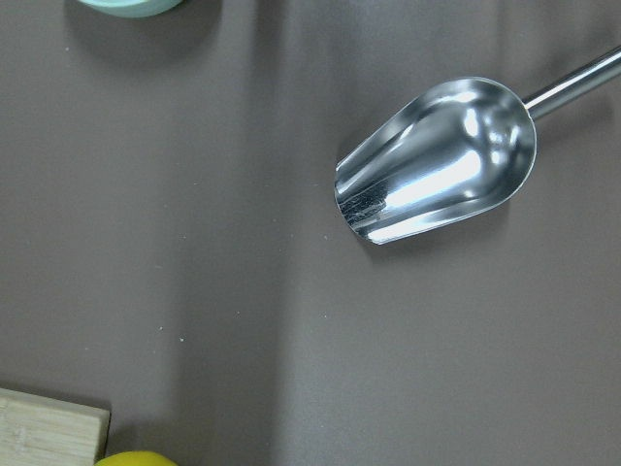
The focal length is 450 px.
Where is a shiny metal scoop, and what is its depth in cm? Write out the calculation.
Location: (456, 152)
Edge pixels: (463, 78), (504, 201)
Apparent size = √((504 - 463)² + (201 - 78)²) = 130 px
Actual size ≈ 9.2 cm
Distance = focal length · actual size / apparent size = 450 · 9.2 / 130 = 31.8 cm
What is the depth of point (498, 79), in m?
0.357
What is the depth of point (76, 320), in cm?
36.9
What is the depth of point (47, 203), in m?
0.373
